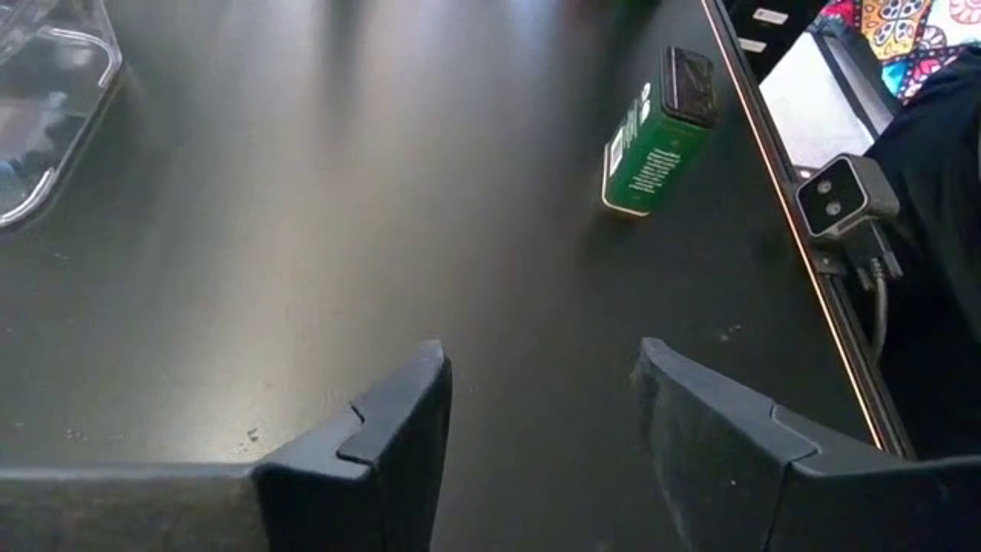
What distance separates the pepper tin located at (x=659, y=138) from the camera?
[A] 16.1 in [B] 10.6 in
Answer:
B
tell me up or down in the wrist image to point at the pepper tin located at (x=659, y=138)
[A] down [B] up
Answer:
B
Does the pepper tin located at (x=659, y=138) sit on the left-hand side of the gripper in this picture?
[A] Yes [B] No
Answer:
B
